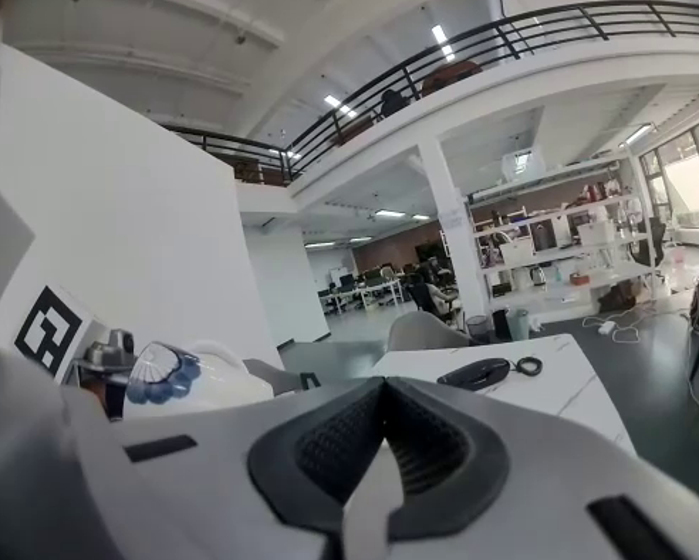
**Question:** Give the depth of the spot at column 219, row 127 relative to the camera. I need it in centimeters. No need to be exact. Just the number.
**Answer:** 490

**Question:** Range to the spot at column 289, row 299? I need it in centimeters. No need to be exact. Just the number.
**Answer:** 480

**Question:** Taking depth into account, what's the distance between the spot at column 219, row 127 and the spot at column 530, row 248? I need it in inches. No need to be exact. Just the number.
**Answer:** 296

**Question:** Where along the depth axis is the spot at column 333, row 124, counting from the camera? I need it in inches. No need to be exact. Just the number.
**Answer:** 119

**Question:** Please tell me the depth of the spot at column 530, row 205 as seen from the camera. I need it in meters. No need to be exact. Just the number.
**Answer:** 4.63

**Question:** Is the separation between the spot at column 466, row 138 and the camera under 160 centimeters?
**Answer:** No.

